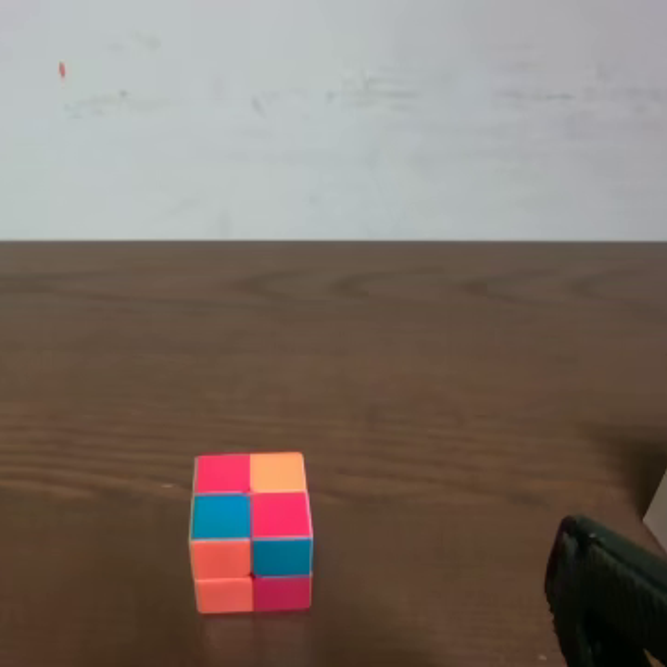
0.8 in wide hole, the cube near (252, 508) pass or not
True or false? false
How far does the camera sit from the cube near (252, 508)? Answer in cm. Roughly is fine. 25 cm
